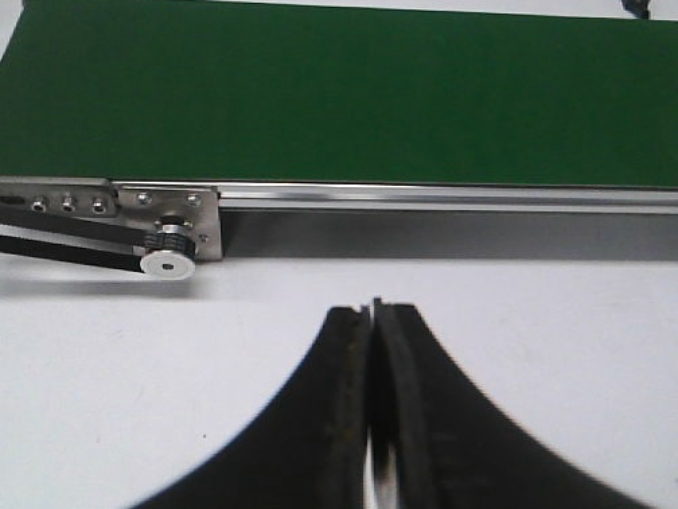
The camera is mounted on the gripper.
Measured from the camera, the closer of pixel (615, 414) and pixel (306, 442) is pixel (306, 442).
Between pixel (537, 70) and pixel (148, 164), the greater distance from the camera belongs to pixel (537, 70).
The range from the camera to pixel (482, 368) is 370 millimeters.
